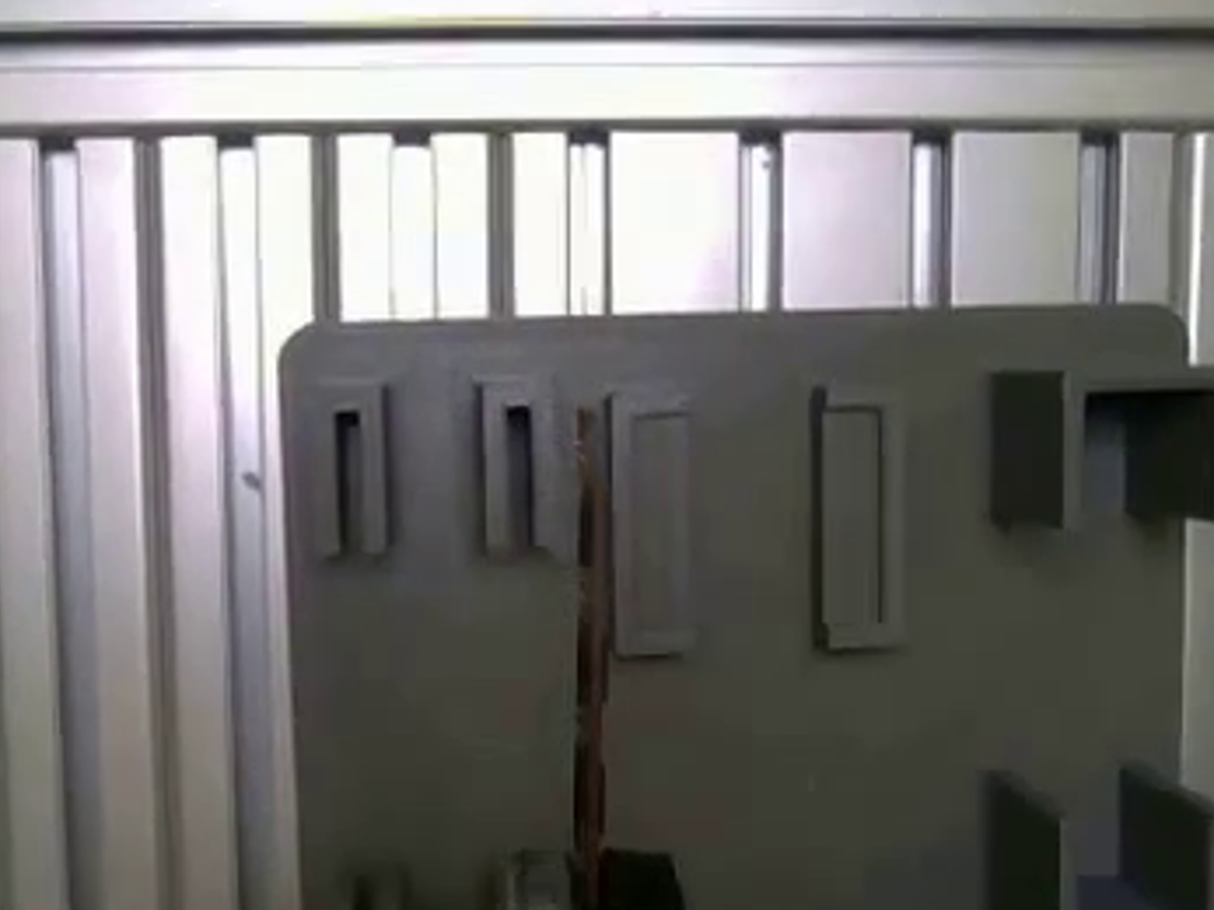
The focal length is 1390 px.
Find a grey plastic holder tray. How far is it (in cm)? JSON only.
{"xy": [897, 526], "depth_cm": 30.6}
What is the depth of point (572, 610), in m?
0.314
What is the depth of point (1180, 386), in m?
0.278
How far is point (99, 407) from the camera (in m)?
0.314
